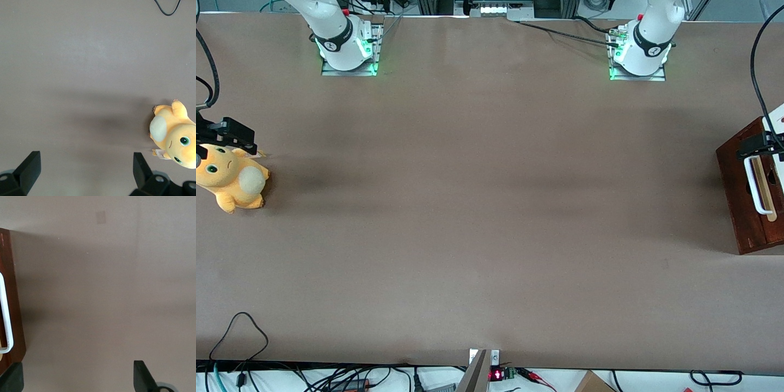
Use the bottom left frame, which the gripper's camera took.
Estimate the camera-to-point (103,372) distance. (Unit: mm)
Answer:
~586 mm.
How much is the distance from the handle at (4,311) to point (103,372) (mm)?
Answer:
~361 mm.
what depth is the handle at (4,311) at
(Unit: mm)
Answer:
~371 mm.
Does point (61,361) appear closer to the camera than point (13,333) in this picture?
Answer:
No.
